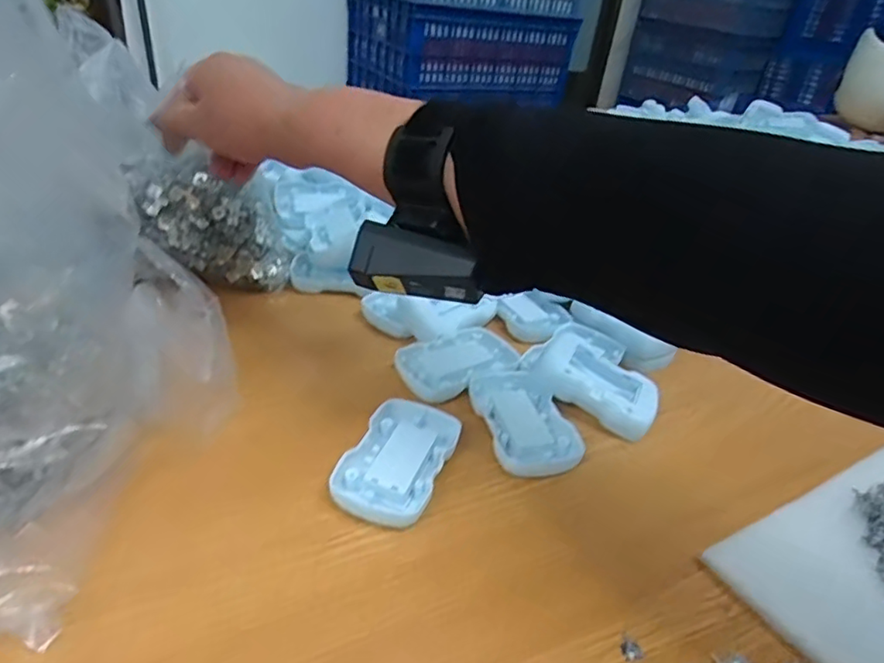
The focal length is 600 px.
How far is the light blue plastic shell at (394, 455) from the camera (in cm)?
35.5
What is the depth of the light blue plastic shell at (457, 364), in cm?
44.4
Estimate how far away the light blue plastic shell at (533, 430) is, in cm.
39.8
